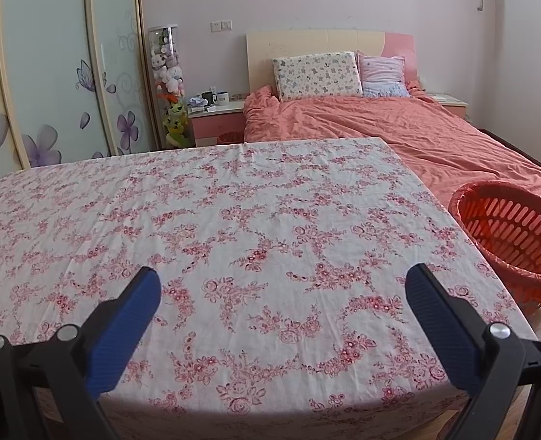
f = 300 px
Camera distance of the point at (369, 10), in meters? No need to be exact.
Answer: 1.97
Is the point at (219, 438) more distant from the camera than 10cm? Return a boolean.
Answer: True
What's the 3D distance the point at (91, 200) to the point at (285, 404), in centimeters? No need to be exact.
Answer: 49
